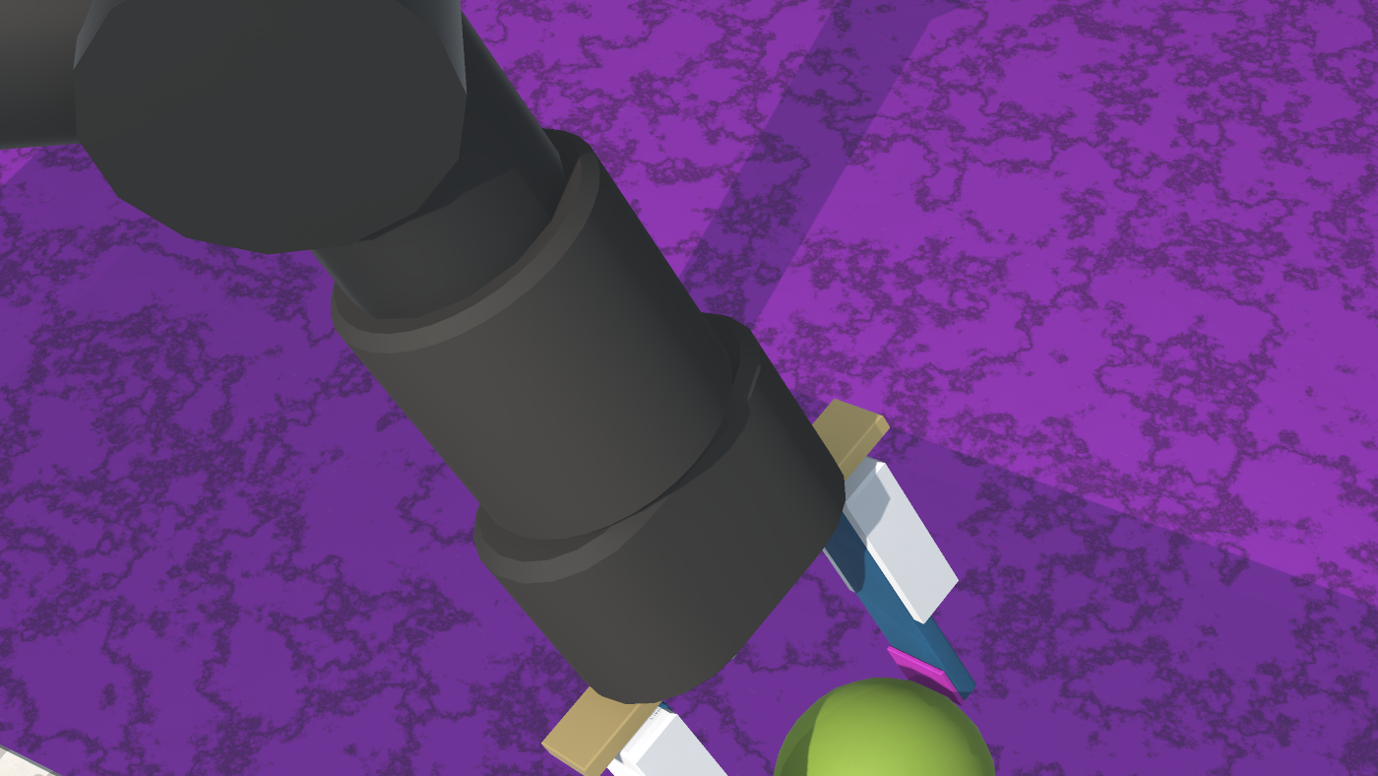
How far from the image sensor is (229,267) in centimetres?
205.0

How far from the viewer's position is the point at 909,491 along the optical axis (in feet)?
6.017

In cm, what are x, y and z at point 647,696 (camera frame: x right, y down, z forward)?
(-1.0, 7.7, 50.3)

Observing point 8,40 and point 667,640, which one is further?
point 667,640

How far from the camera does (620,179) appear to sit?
2.116m

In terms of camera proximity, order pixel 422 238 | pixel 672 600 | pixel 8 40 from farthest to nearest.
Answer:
pixel 672 600, pixel 422 238, pixel 8 40

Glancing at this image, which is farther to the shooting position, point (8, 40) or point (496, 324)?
point (496, 324)

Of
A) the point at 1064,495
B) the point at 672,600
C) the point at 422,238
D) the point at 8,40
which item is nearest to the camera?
the point at 8,40

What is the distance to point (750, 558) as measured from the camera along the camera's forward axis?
0.497 meters

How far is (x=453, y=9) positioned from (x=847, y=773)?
26.2cm

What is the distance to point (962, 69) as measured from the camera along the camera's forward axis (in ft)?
7.267

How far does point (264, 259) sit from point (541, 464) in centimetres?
165.8

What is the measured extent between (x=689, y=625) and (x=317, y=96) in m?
0.172

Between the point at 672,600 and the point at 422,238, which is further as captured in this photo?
the point at 672,600

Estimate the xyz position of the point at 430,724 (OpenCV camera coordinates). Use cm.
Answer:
(-21.8, 28.3, 168.9)

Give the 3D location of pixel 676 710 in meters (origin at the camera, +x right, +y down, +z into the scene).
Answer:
(-0.010, 0.272, 1.690)

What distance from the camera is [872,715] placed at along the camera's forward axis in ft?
1.867

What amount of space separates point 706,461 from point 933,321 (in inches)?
59.51

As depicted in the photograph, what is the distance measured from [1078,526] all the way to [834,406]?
1.291 meters

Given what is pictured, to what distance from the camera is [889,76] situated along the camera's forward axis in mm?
2211

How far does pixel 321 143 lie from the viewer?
0.392 metres

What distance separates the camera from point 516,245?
1.412 feet

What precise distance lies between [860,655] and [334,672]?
45.3 centimetres
